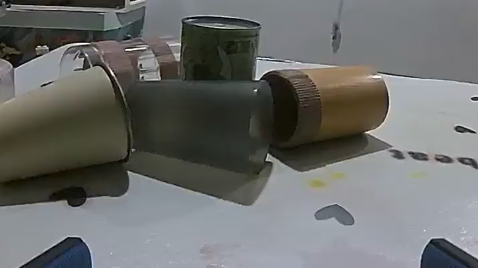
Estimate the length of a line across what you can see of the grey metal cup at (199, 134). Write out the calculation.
Physical size ≈ 6.3 cm
Opposite edges: (199, 163), (200, 82)
Size in pixels = √((200 − 199)² + (163 − 82)²) = 81 px
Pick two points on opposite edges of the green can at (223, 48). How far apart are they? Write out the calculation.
Physical size ≈ 6.7 cm
Opposite edges: (181, 47), (257, 49)
Size in pixels = √((257 − 181)² + (49 − 47)²) = 76 px
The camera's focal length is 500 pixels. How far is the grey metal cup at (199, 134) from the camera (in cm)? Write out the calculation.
Depth = focal length × physical size / size in pixels = 500 × 6.3 / 81 = 38.9 cm
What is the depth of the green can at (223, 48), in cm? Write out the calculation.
Depth = focal length × physical size / size in pixels = 500 × 6.7 / 76 = 44.1 cm
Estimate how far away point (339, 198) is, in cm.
37.7
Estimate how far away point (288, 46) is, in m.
1.381
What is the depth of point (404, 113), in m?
0.592
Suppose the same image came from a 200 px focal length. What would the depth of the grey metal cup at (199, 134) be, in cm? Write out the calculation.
Depth = focal length × physical size / size in pixels = 200 × 6.3 / 81 = 15.6 cm
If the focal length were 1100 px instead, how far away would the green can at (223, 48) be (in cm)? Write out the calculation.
Depth = focal length × physical size / size in pixels = 1100 × 6.7 / 76 = 97.0 cm
